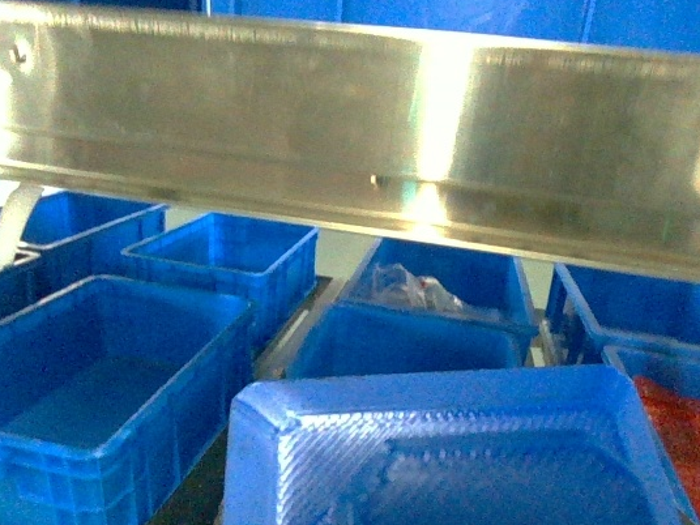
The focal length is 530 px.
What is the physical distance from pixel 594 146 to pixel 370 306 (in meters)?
0.70

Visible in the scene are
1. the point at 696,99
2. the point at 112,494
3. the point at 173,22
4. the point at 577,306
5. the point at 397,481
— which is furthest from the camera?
the point at 577,306

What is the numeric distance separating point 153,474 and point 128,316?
1.355 ft

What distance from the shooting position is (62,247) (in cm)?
108.8

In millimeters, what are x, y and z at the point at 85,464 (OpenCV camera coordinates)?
(-263, 202, 520)

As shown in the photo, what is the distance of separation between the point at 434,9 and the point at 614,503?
28.8 cm

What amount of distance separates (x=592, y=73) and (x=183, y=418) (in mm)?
621

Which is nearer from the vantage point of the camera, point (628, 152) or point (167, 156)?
point (628, 152)

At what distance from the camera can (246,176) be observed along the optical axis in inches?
11.41

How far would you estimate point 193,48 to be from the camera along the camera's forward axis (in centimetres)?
27.0

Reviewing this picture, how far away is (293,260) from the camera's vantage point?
1.20m

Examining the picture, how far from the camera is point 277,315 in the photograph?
1.15m

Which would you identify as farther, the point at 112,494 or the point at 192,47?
the point at 112,494

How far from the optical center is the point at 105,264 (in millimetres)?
1220

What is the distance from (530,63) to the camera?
23.6 centimetres

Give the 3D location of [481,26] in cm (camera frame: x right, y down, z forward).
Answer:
(7.1, -12.8, 29.1)

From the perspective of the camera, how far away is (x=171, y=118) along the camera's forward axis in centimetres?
28.9

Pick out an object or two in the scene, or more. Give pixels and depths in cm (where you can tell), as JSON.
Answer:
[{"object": "steel beam", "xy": [351, 129], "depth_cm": 26.6}, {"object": "empty blue bin", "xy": [402, 341]}]
